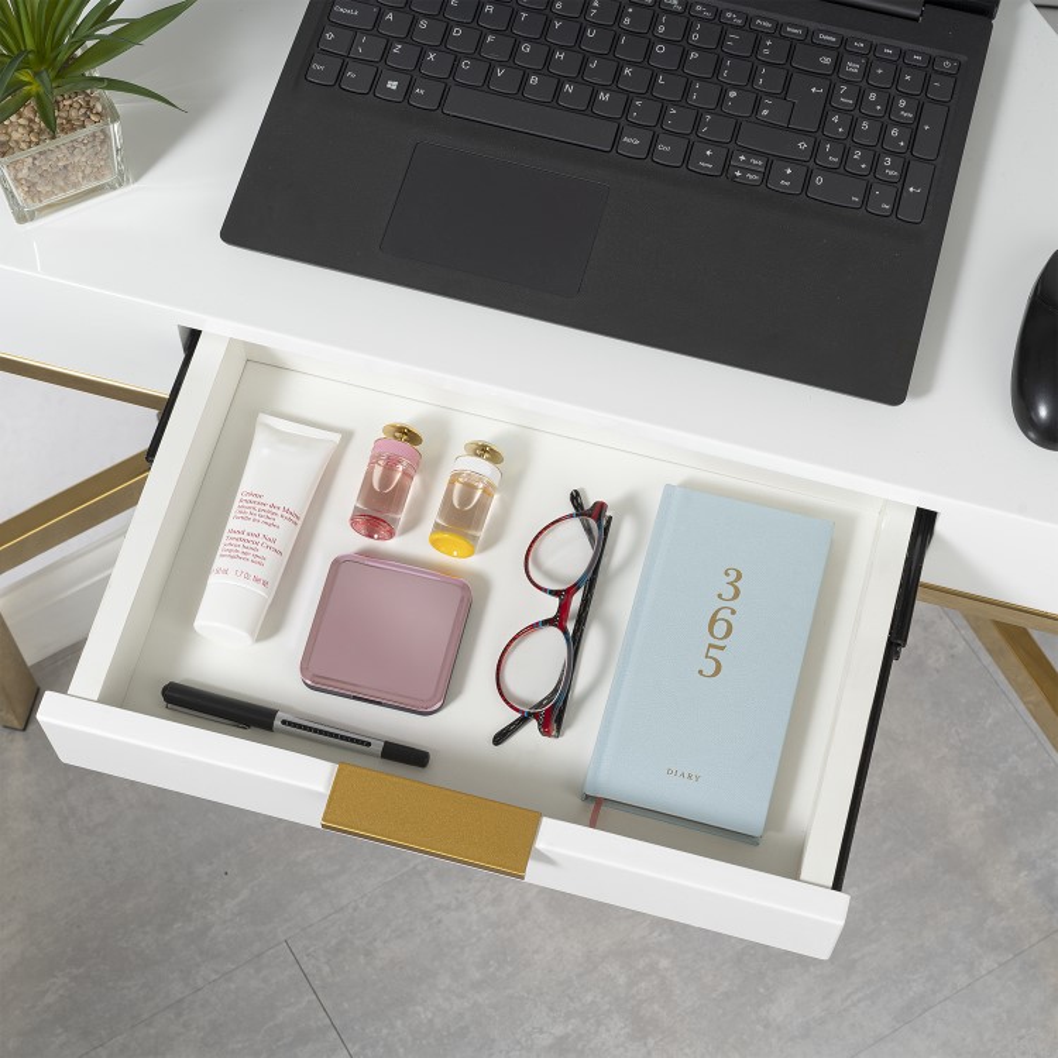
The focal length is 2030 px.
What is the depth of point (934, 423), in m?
1.022
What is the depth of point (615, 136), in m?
1.052
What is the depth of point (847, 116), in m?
1.049
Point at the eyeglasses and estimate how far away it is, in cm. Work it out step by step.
Pixel: (552, 636)
Edge pixels: (501, 744), (580, 495)
Size in pixels = √((580 − 501)² + (744 − 495)²) = 261 px
Physical size ≈ 13.5 cm
Distance from the camera = focal length × physical size / size in pixels = 2030 × 13.5 / 261 = 105.0 cm
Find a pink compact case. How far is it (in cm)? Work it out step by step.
Pixel: (385, 634)
Edge pixels: (302, 655), (466, 617)
Size in pixels = √((466 − 302)² + (655 − 617)²) = 168 px
Physical size ≈ 8.6 cm
Distance from the camera = focal length × physical size / size in pixels = 2030 × 8.6 / 168 = 103.9 cm
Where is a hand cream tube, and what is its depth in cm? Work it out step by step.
Pixel: (263, 528)
Edge pixels: (217, 641), (299, 423)
Size in pixels = √((299 − 217)² + (641 − 423)²) = 233 px
Physical size ≈ 12.0 cm
Distance from the camera = focal length × physical size / size in pixels = 2030 × 12.0 / 233 = 104.5 cm
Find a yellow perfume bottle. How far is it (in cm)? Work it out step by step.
Pixel: (467, 500)
Edge pixels: (449, 555), (487, 442)
Size in pixels = √((487 − 449)² + (555 − 442)²) = 119 px
Physical size ≈ 6.2 cm
Distance from the camera = focal length × physical size / size in pixels = 2030 × 6.2 / 119 = 105.8 cm
